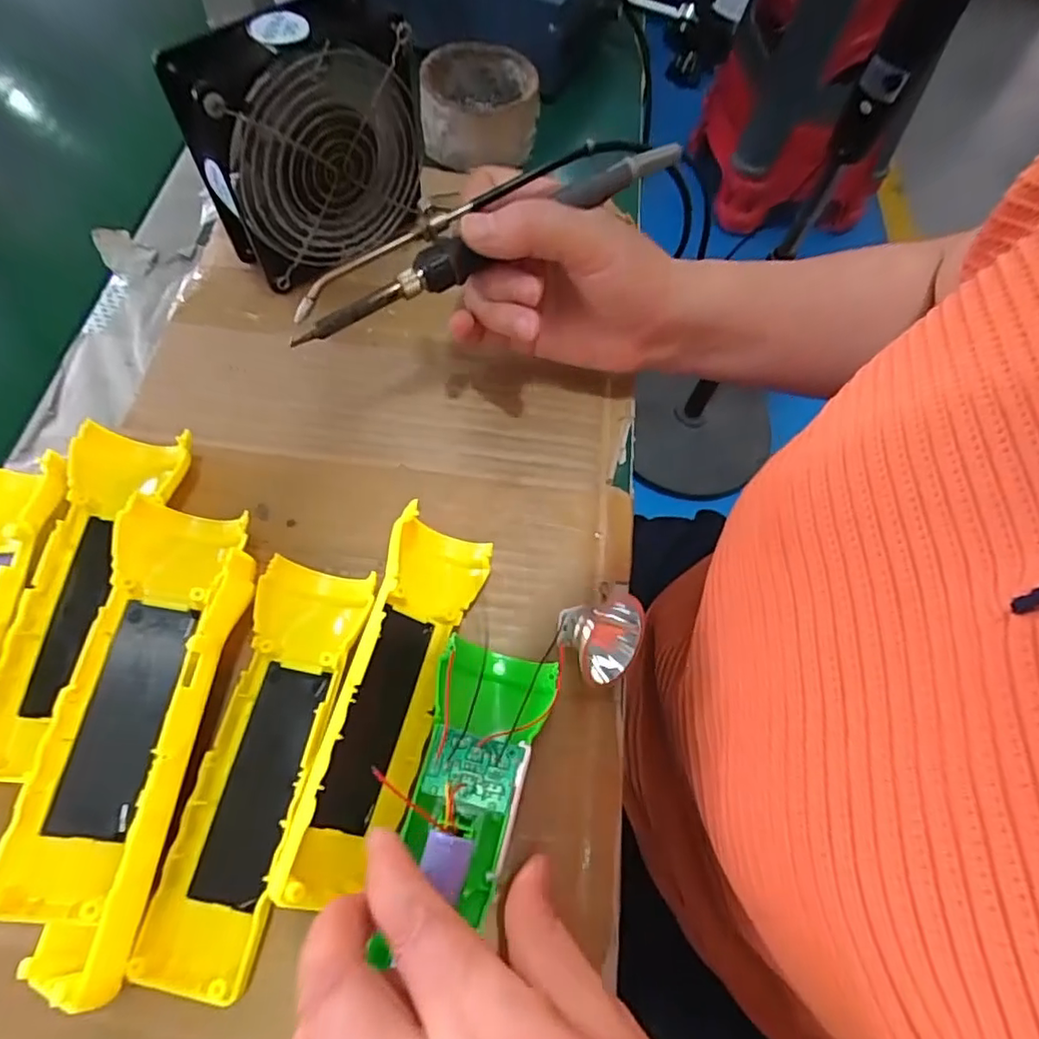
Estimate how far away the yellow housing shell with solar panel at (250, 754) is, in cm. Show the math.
Edge pixels: (321, 571), (178, 996)
Physical span across the view ≈ 19.0 cm
Apparent span = √((321 - 178)² + (996 - 571)²) = 448 px
Focal length ≈ 590 px
Distance from the camera = focal length · physical span / apparent span = 590 · 19.0 / 448 = 25.0 cm
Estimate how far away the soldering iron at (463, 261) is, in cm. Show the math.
Edge pixels: (290, 346), (641, 151)
Physical span across the view ≈ 19.3 cm
Apparent span = √((641 - 290)² + (346 - 151)²) = 402 px
Distance from the camera = focal length · physical span / apparent span = 590 · 19.3 / 402 = 28.3 cm
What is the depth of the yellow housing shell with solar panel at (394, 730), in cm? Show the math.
Edge pixels: (448, 535), (314, 910)
Physical span across the view ≈ 17.5 cm
Apparent span = √((448 - 314)² + (910 - 535)²) = 398 px
Distance from the camera = focal length · physical span / apparent span = 590 · 17.5 / 398 = 25.9 cm
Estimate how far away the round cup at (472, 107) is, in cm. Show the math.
Edge pixels: (468, 42), (468, 172)
Physical span across the view ≈ 9.9 cm
Apparent span = 172 - 42 = 130 px
Distance from the camera = focal length · physical span / apparent span = 590 · 9.9 / 130 = 44.9 cm
